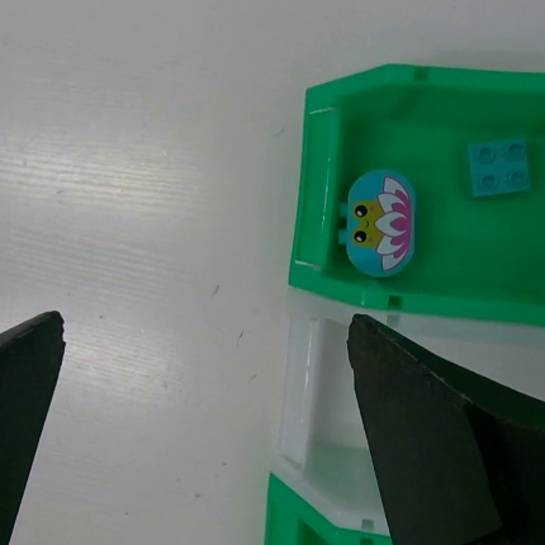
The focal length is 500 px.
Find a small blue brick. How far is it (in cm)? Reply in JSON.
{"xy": [500, 166], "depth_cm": 28.9}
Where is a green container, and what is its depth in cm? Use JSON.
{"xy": [529, 257], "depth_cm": 30.8}
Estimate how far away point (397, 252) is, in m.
0.29
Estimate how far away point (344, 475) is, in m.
0.30
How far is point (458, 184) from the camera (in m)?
0.31
